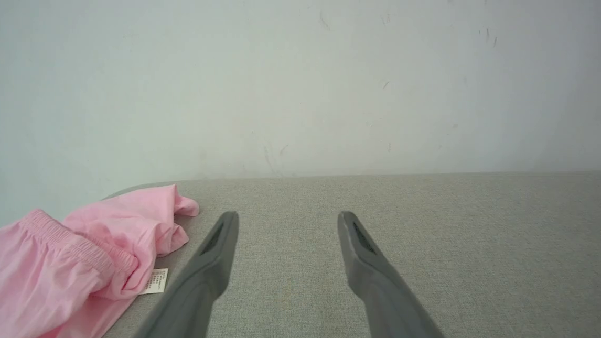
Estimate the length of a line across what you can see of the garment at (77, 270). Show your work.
Actual size ≈ 12.8 cm
Edges: (20, 219), (123, 311)
Size in pixels = √((123 - 20)² + (311 - 219)²) = 138 px
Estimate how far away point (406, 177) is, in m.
0.43
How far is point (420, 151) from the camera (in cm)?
55.6
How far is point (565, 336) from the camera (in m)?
0.20
